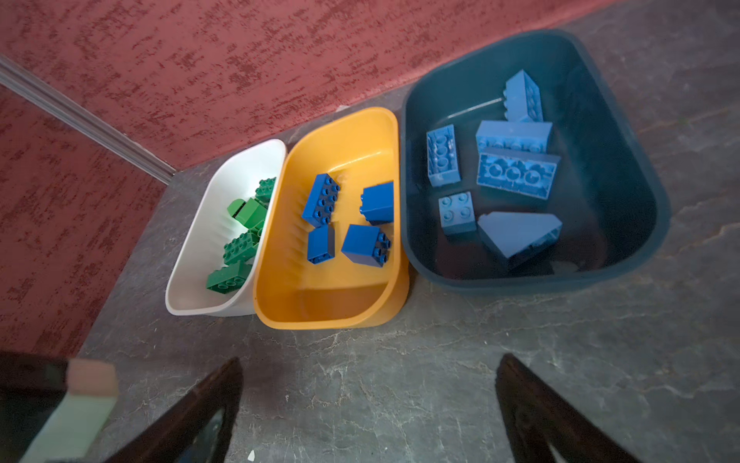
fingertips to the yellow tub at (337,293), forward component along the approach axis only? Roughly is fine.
~17 cm
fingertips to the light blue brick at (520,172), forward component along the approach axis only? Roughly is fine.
~17 cm
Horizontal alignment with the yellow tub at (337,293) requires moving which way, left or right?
Left
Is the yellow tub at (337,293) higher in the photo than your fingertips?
Yes
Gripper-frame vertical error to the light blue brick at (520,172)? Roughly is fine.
Up: 2 cm
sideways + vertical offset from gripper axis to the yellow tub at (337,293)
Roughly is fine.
Left: 3 cm / down: 11 cm
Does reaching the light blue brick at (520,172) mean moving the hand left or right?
Right
